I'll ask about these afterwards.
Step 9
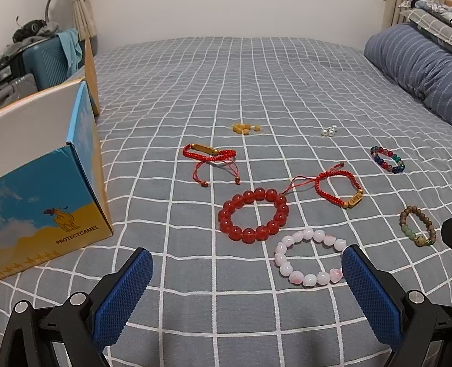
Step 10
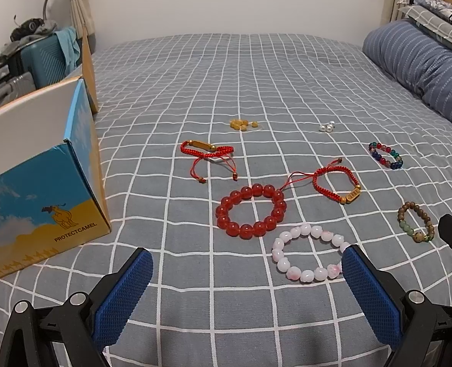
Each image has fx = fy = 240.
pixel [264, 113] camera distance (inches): 16.7
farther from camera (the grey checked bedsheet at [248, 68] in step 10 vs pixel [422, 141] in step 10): grey checked bedsheet at [248, 68] in step 10
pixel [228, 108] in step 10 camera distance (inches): 17.4
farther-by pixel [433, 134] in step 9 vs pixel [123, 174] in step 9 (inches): 3.5
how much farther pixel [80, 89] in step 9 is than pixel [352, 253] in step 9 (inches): 6.6
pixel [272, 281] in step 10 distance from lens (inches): 7.2
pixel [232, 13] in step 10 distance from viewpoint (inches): 38.4
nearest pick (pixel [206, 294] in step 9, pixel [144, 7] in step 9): pixel [206, 294] in step 9
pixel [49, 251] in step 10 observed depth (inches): 7.7
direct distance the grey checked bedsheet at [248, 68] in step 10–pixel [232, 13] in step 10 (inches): 22.5
